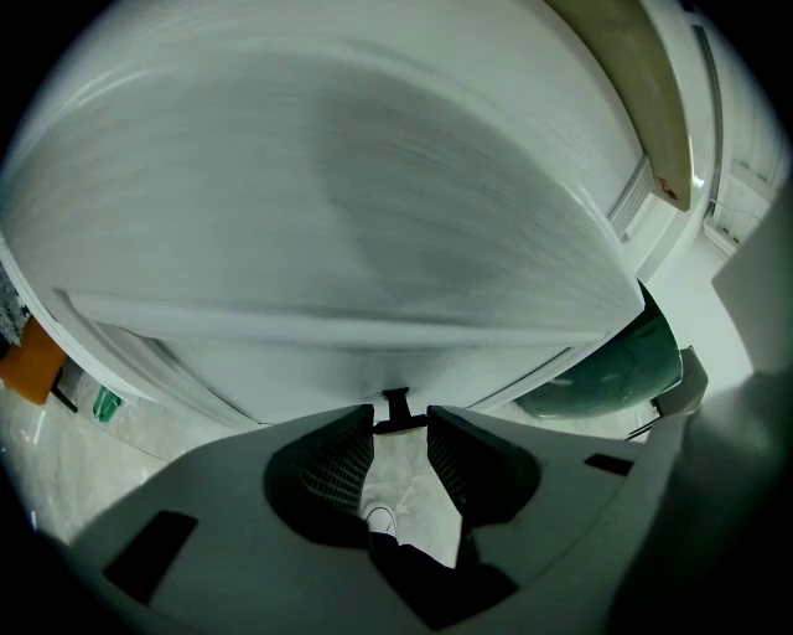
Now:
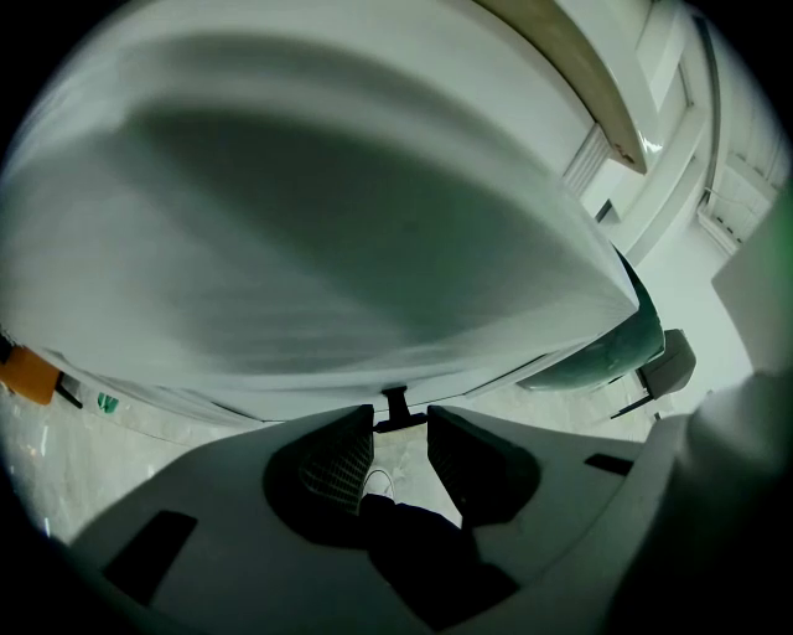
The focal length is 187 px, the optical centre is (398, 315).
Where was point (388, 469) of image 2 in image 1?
[391, 506]
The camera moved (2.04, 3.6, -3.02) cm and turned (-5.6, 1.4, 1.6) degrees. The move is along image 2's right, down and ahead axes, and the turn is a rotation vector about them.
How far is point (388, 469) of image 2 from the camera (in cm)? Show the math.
Match in image 1: (391, 506)
Lens distortion: too large to triangulate
Estimated depth: about 51.3 cm
